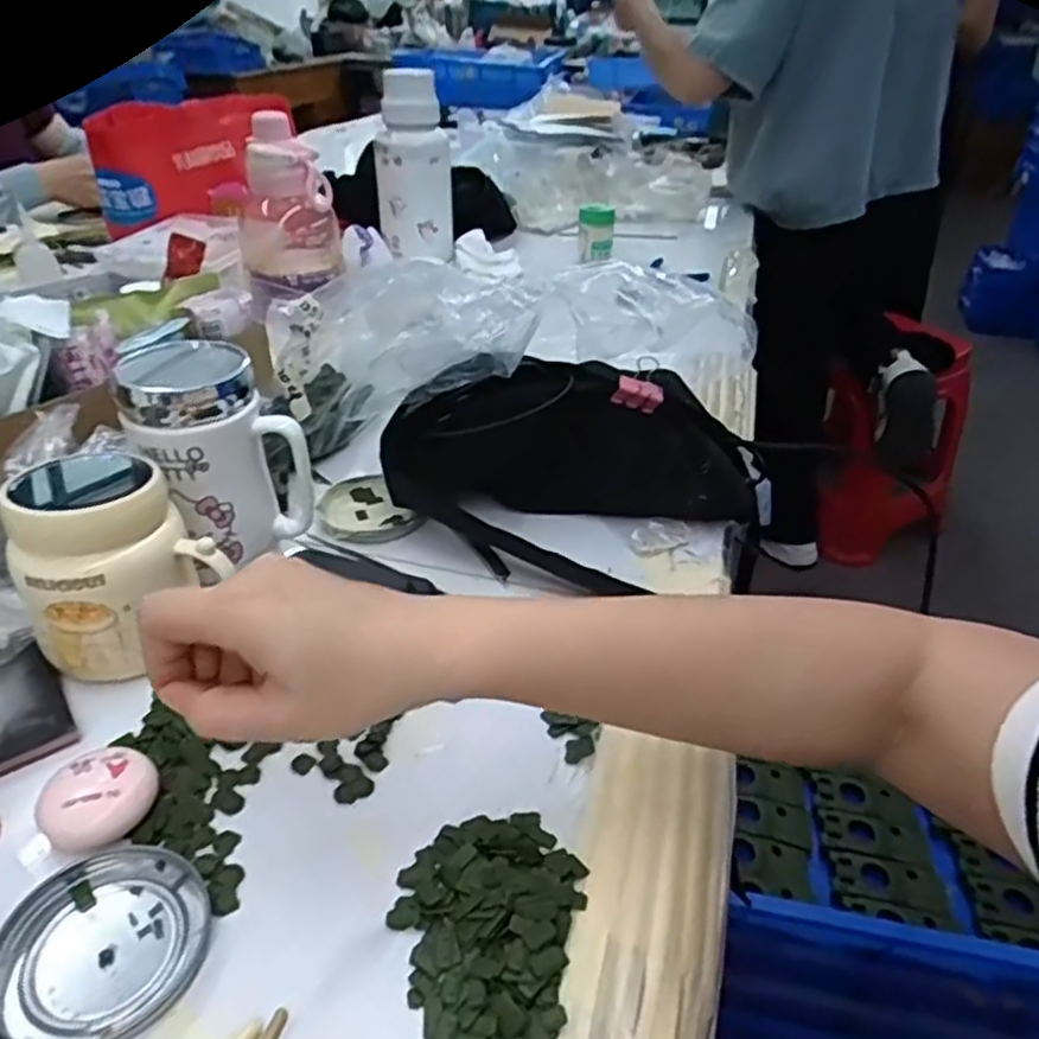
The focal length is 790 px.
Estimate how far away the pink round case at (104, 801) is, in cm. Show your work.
Edge pixels: (47, 838), (148, 758)
Physical size ≈ 5.9 cm
Size in pixels = √((148 − 47)² + (838 − 758)²) = 129 px
Distance = focal length × physical size ÷ size in pixels = 790 × 5.9 ÷ 129 = 36.1 cm
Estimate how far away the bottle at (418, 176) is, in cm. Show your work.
Edge pixels: (409, 67), (415, 257)
Physical size ≈ 25.7 cm
Size in pixels = √((415 − 409)² + (257 − 67)²) = 190 px
Distance = focal length × physical size ÷ size in pixels = 790 × 25.7 ÷ 190 = 106.9 cm
